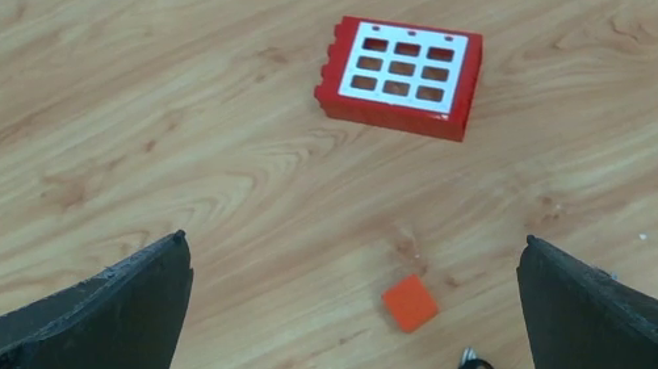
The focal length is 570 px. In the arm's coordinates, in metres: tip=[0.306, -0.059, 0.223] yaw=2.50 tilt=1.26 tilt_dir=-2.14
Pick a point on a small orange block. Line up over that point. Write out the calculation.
Small orange block: at (409, 302)
Going straight down, the gripper lands at: (433, 329)
Gap right in the image ≈ -0.011 m
Gap up in the image ≈ 0.013 m
Image right, in the arm's axes = (cos(yaw), sin(yaw)) = (cos(2.50), sin(2.50)) = (-0.801, 0.598)
Image up, in the arm's axes = (-sin(yaw), cos(yaw)) = (-0.598, -0.801)
Move = gap right × image right + gap up × image up = -0.011 × (-0.801, 0.598) + 0.013 × (-0.598, -0.801) = (0.001, -0.017) m
Target = tip + move = (0.306, -0.059) + (0.001, -0.017) = (0.307, -0.076) m
Length of the move = √(0.001² + (-0.017)²) = 0.017 m
Lined up before moving (within 0.02 m)? 0.017 < 0.02, so yes
